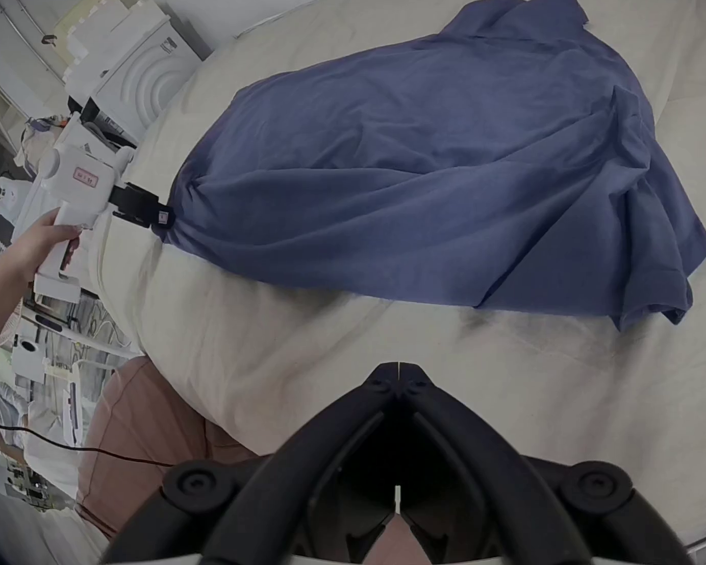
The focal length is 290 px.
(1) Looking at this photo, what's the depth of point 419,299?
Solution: 19.8 centimetres.
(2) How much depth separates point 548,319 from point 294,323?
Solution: 8.9 centimetres.
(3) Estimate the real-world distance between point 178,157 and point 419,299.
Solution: 61.0 centimetres.
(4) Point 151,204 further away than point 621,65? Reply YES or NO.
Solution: YES.
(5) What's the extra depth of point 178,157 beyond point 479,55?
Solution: 28.9 centimetres.
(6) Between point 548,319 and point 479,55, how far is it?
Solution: 30.1 centimetres.
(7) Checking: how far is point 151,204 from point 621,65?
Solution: 62.8 centimetres.
